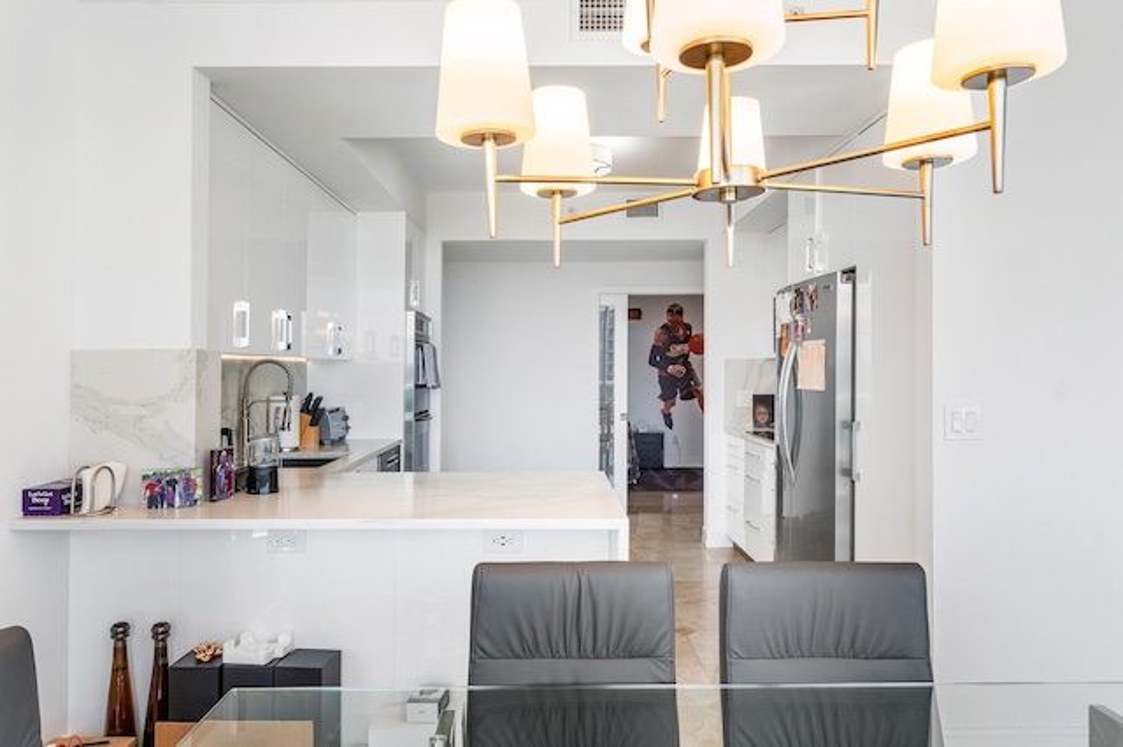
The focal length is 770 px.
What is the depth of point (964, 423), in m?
2.639
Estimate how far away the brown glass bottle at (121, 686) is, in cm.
241.2
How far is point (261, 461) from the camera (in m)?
2.818
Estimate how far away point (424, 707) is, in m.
1.503
